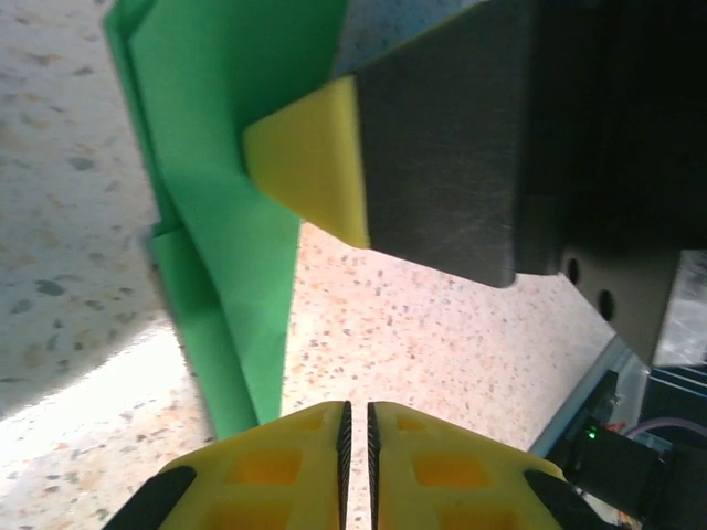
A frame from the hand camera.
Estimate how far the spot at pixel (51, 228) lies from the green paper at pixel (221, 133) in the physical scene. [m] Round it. 0.04
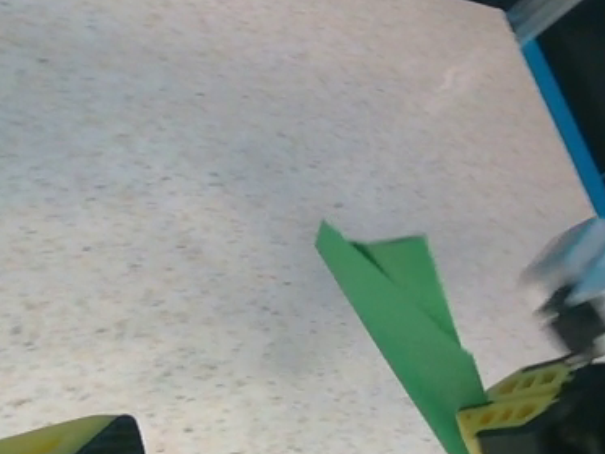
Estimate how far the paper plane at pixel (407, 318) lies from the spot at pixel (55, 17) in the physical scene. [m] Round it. 0.33
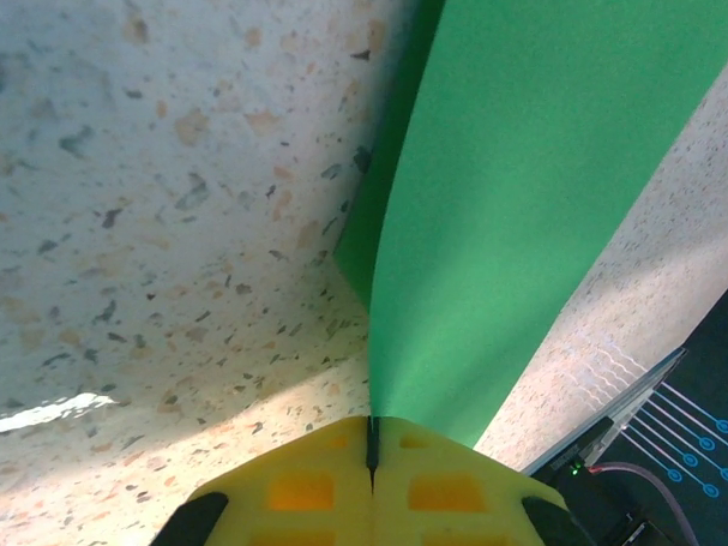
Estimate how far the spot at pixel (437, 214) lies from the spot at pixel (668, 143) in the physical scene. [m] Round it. 0.11
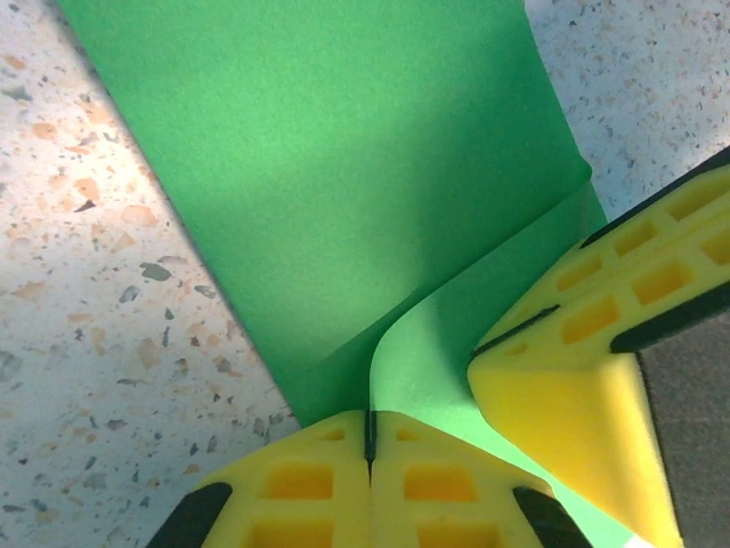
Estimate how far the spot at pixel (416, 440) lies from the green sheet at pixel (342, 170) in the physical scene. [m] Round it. 0.06
